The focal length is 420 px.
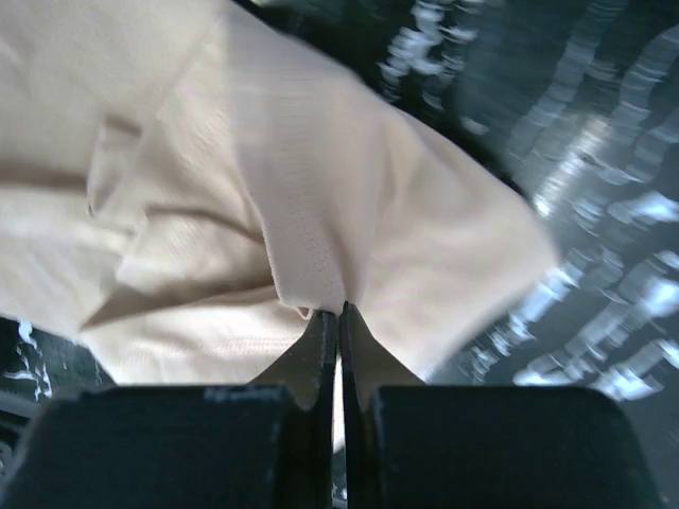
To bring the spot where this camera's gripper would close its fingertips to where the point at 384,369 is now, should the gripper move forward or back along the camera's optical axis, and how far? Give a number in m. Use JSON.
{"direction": "back", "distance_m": 0.063}

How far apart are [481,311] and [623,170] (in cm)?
8.3

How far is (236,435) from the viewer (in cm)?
3.1

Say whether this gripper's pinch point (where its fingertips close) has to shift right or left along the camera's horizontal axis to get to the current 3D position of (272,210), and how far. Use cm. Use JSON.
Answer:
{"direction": "left", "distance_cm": 2.5}

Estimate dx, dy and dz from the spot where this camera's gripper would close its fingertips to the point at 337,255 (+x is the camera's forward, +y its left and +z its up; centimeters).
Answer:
(0.8, 0.0, 2.1)

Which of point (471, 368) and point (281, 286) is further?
point (471, 368)

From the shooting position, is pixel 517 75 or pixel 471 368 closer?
pixel 517 75

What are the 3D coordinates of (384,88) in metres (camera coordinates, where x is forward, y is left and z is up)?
(0.154, -0.015, 0.063)

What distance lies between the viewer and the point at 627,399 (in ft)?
0.753

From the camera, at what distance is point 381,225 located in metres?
0.175

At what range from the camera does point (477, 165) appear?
6.38 inches

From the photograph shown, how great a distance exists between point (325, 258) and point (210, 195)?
0.201 feet

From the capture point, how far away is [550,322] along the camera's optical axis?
205 mm

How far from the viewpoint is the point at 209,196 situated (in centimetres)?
17.8

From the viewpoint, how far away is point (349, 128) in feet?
0.495

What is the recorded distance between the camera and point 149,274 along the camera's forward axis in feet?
0.652

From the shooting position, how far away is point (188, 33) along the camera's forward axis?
14.8 cm

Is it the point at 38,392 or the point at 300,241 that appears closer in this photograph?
the point at 300,241

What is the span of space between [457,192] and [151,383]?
186mm

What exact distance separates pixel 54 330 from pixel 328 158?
20.1 centimetres

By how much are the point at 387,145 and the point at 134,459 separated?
14.4 centimetres

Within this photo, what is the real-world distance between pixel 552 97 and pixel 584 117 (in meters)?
0.015

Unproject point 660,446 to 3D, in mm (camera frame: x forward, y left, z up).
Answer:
(249, -192, -114)

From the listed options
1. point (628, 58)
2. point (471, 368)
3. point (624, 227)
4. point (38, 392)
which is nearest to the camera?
point (628, 58)

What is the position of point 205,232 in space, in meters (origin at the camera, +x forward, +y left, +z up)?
(0.183, 0.061, 0.012)

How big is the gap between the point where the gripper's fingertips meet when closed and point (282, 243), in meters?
0.033

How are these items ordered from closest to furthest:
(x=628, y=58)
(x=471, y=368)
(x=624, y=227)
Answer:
(x=628, y=58), (x=624, y=227), (x=471, y=368)
